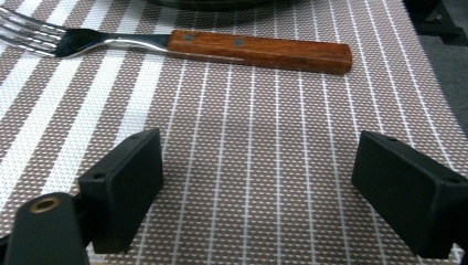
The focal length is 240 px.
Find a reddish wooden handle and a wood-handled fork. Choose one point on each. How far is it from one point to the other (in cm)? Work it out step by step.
Reddish wooden handle: at (323, 57), depth ≈ 12.4 cm
Wood-handled fork: at (49, 40), depth ≈ 13.8 cm
Gap across the image ≈ 15.4 cm
Depth gap = 13.8 - 12.4 = 1.4 cm
Total distance = √(gap across the image² + depth gap²) = √(15.4² + 1.4²) = 15.5 cm
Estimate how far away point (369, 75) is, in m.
0.132
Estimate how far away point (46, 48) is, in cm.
13.6
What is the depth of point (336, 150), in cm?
11.0
